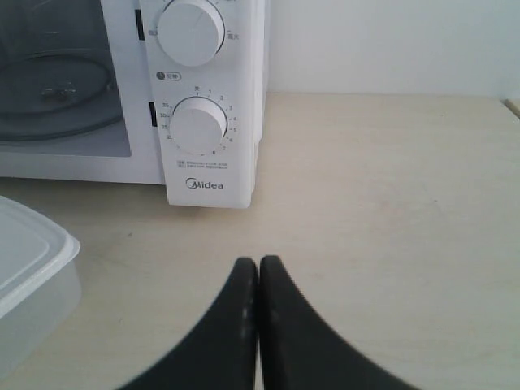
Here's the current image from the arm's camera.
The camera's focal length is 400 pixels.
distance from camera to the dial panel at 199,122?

approximately 32.5 centimetres

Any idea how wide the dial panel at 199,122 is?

approximately 4.4 centimetres

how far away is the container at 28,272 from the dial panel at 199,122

approximately 16.1 centimetres

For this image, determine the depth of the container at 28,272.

approximately 27.2 centimetres

